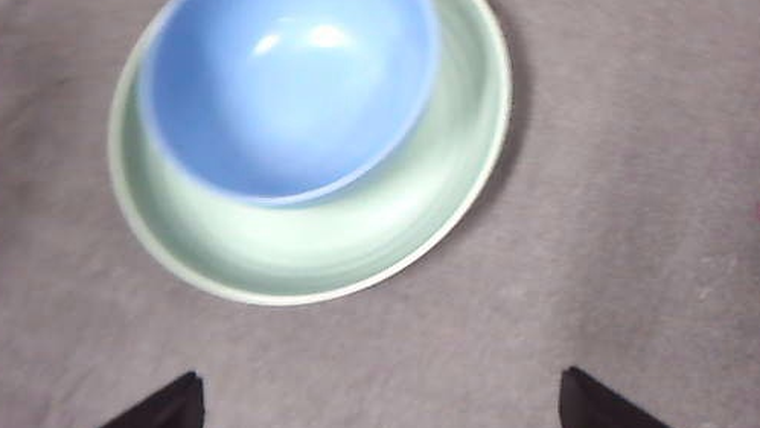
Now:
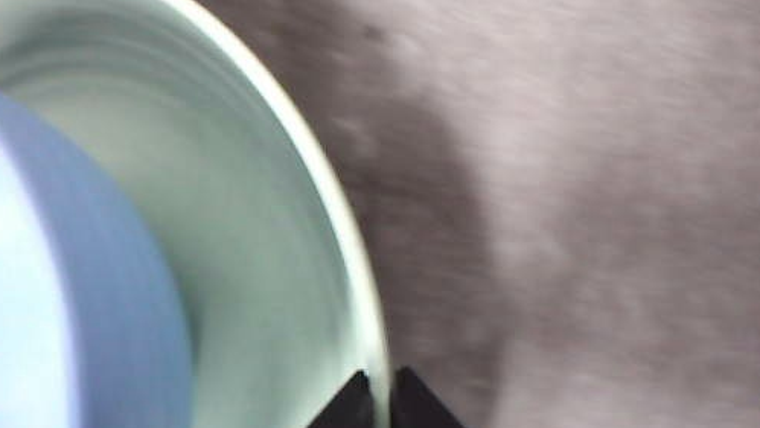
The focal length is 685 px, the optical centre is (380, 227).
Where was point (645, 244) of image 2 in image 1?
[583, 97]
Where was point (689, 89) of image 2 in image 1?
[606, 45]
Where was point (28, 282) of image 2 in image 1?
[282, 92]
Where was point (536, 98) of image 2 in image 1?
[547, 41]
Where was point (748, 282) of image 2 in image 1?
[620, 113]
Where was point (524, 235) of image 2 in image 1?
[536, 91]
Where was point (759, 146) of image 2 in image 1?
[629, 67]
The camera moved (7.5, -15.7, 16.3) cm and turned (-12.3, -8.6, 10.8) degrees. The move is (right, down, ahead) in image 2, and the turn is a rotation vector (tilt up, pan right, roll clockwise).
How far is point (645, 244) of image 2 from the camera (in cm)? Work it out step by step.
In image 1: (583, 97)
Lens distortion: small
With the camera's turn undone = (583, 97) rotated by (12.3, 8.6, -10.8) degrees = (674, -129)
Disparity in y = -129 − 244 = -373 px
Pixels from centre = -129 − 227 = -356 px
Depth = (focal length × move down − pixels from centre × move ahead) ÷ disparity = (685 × (-15.7) − (-356) × 16.3) ÷ (-373) = (-10754.5 − (-5802.8)) ÷ (-373) = -4951.7 ÷ (-373) = 13.3 cm
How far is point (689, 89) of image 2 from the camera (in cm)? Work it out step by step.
In image 1: (606, 45)
Lens distortion: small
With the camera's turn undone = (606, 45) rotated by (12.3, 8.6, -10.8) degrees = (695, -201)
Disparity in y = -201 − 89 = -290 px
Pixels from centre = -201 − 227 = -428 px
Depth = (focal length × move down − pixels from centre × move ahead) ÷ disparity = (685 × (-15.7) − (-428) × 16.3) ÷ (-290) = (-10754.5 − (-6976.4)) ÷ (-290) = -3778.1 ÷ (-290) = 13.0 cm
